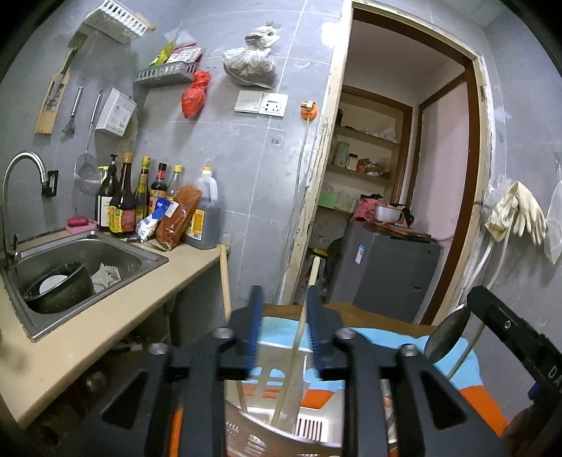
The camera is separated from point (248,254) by 72.6 cm.
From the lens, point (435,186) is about 120.6 cm away.
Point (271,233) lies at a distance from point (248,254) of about 11.0 cm.
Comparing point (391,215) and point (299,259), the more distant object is point (391,215).
